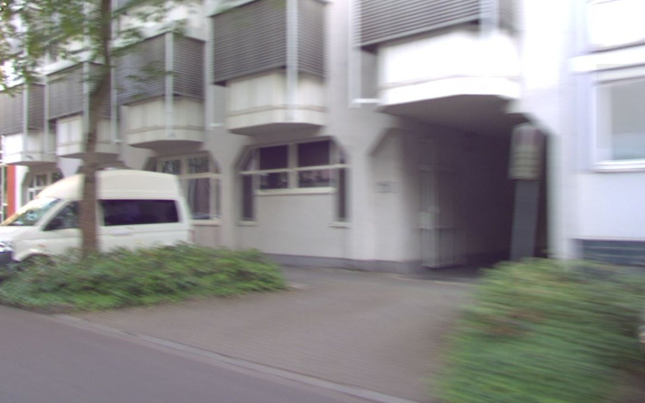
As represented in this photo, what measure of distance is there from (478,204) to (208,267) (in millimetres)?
8280

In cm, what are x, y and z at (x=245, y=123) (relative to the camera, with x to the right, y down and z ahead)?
(-186, -184, 1407)

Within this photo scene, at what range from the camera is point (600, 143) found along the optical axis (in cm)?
993

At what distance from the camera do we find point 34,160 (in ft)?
74.2

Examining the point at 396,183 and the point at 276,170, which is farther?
the point at 276,170

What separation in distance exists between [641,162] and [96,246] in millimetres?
9205

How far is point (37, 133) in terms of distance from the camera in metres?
22.7

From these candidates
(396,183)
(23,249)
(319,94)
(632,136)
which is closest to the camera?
(632,136)

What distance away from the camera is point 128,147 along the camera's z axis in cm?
1971

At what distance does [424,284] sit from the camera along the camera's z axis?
1129cm

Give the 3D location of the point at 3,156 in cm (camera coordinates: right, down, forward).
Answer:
(-1517, -207, 2764)

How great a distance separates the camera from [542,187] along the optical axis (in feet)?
63.4

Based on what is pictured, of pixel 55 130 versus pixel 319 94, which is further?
pixel 55 130

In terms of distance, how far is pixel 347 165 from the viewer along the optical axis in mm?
13829

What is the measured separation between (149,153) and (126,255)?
7.82 meters

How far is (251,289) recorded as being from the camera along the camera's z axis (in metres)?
10.2

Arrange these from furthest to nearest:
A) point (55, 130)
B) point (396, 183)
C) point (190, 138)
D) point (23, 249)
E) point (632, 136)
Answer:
point (55, 130), point (190, 138), point (396, 183), point (23, 249), point (632, 136)

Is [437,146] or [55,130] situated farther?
[55,130]

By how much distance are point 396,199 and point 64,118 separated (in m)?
13.7

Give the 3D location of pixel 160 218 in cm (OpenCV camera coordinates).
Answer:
(-373, 38, 1347)

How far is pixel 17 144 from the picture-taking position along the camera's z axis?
22.8 meters

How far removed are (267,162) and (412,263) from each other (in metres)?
4.98

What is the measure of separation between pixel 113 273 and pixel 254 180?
22.7 feet
